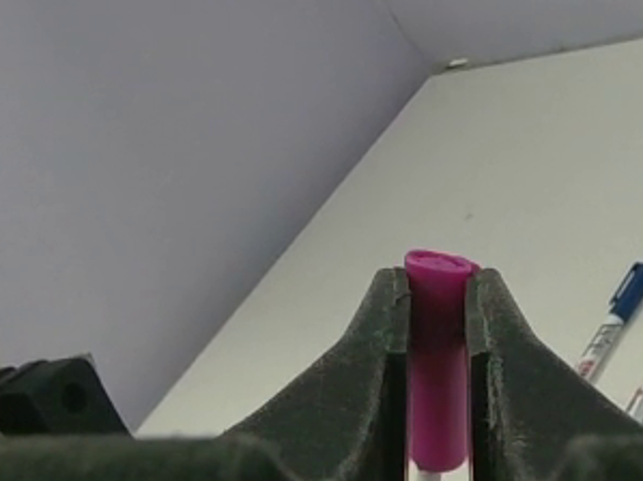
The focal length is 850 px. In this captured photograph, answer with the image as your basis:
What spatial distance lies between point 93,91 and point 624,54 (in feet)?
1.541

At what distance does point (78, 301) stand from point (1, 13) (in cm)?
25.4

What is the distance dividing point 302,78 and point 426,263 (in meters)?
0.770

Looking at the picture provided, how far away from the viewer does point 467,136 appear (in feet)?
2.544

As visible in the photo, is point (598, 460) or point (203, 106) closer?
point (598, 460)

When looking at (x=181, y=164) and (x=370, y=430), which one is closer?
(x=370, y=430)

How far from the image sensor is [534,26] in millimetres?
817

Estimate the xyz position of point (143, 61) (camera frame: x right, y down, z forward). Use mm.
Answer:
(-162, -166, 802)

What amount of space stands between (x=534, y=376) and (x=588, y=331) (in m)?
0.418

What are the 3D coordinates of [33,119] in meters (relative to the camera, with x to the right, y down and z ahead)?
(-0.243, -0.105, 0.757)

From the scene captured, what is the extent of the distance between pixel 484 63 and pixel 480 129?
16.8cm

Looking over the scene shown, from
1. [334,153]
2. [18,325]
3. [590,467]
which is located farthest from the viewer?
[334,153]

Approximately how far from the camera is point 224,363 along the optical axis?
763 millimetres

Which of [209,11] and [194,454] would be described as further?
[209,11]

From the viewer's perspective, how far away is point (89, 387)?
22.4 centimetres

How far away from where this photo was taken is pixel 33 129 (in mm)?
757

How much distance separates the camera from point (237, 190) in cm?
85.8

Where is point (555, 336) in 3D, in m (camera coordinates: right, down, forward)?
(0.143, 0.058, 0.503)

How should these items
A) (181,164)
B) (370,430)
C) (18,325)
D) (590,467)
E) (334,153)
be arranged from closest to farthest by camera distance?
(590,467)
(370,430)
(18,325)
(181,164)
(334,153)

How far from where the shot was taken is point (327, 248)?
795 millimetres

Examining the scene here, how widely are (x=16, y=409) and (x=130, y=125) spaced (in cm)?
61.5

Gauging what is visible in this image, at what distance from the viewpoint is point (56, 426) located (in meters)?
0.212

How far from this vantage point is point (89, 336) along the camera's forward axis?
792 mm
